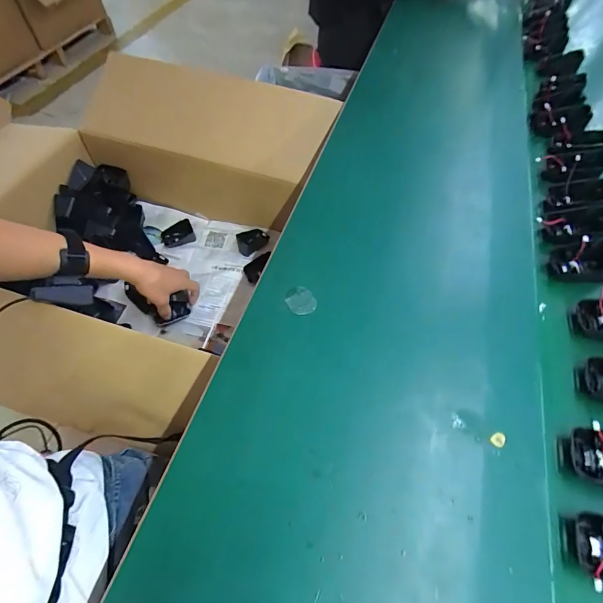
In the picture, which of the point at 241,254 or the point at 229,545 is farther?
the point at 241,254

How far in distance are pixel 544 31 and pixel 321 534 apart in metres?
0.89

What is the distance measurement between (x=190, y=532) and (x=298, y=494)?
0.304 feet

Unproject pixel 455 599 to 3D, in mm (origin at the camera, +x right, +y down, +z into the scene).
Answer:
(106, 205, 240)

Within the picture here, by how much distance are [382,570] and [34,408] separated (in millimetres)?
519

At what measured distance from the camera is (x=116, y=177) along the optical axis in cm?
78.4

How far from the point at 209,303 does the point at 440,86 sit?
0.61 metres

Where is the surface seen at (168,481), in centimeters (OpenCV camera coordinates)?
(-11.6, 15.6, 30.3)

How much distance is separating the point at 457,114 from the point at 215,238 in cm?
55.3

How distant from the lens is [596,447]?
11.61 inches

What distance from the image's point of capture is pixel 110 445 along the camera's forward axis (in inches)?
19.83

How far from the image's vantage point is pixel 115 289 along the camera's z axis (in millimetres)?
690

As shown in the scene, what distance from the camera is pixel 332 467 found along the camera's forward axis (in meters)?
0.29

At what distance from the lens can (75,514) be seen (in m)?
0.34

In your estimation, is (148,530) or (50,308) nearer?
(148,530)

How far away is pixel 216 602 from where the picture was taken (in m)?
0.25

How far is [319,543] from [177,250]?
25.23 inches

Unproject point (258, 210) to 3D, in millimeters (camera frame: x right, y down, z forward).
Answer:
(-88, -185, 712)

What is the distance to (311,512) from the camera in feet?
0.89

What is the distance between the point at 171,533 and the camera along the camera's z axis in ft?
0.92

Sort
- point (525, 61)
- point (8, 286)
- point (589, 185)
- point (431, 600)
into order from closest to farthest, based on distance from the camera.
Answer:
point (431, 600), point (589, 185), point (8, 286), point (525, 61)

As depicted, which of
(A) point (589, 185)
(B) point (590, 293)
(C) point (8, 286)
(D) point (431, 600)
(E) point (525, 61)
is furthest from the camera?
(E) point (525, 61)

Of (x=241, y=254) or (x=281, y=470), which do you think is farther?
(x=241, y=254)
